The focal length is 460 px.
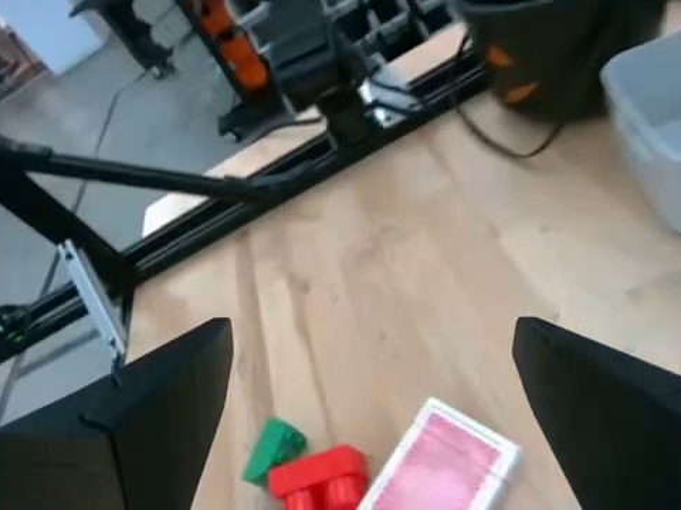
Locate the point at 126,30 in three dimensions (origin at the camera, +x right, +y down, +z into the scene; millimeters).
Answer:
(-1711, -1798, 3602)

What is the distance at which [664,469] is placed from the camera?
65 mm

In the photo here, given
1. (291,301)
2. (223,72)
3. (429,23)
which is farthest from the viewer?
(223,72)

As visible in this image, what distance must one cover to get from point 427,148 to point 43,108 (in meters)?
5.22

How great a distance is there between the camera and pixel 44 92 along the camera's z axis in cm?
464.8

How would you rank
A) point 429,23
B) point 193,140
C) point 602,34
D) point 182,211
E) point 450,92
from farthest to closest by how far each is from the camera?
point 193,140 > point 429,23 > point 182,211 > point 450,92 > point 602,34

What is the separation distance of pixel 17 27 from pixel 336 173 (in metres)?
5.01

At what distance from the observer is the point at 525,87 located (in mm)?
420

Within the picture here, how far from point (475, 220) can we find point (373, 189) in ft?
0.44

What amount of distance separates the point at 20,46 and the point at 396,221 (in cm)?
512.2

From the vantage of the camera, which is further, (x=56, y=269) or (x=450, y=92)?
(x=56, y=269)

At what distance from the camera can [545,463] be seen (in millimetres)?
279

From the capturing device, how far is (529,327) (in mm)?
100

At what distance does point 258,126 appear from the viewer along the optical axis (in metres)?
2.62

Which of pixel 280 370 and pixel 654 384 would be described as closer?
pixel 654 384

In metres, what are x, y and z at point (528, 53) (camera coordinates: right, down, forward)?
(0.157, -0.169, 0.387)

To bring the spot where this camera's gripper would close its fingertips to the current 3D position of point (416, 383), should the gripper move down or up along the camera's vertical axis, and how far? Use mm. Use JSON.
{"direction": "down", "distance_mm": 79}

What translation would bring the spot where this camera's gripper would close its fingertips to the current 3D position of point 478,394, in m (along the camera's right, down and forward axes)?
(0.090, 0.079, 0.215)

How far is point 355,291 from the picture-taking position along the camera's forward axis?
0.43 meters

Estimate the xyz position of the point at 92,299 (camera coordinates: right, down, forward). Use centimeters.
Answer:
(-29.6, 5.3, 53.5)

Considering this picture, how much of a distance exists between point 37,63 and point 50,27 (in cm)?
35.2

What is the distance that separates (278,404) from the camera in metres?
0.39

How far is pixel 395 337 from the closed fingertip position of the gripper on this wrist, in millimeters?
282

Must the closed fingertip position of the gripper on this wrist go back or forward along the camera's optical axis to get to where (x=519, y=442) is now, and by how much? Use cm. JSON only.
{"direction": "forward", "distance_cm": 18.4}

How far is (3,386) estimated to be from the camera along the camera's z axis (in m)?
2.13

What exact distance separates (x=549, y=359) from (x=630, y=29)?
38.9cm

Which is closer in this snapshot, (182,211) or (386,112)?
(386,112)
